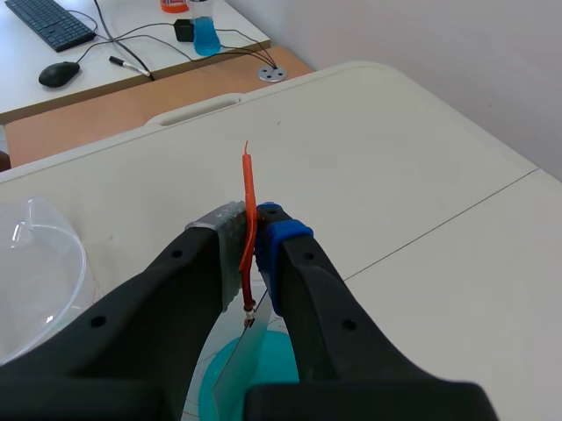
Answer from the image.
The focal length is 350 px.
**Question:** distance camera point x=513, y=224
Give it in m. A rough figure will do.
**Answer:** The z-distance from the camera to point x=513, y=224 is 0.31 m.

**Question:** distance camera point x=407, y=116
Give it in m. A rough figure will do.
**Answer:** The z-distance from the camera to point x=407, y=116 is 0.41 m.

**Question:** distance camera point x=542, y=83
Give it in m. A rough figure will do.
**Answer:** The z-distance from the camera to point x=542, y=83 is 0.45 m.

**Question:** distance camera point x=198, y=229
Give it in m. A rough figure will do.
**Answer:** The z-distance from the camera to point x=198, y=229 is 0.10 m.

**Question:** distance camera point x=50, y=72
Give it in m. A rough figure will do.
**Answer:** The z-distance from the camera to point x=50, y=72 is 0.78 m.

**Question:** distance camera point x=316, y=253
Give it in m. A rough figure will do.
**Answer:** The z-distance from the camera to point x=316, y=253 is 0.09 m.

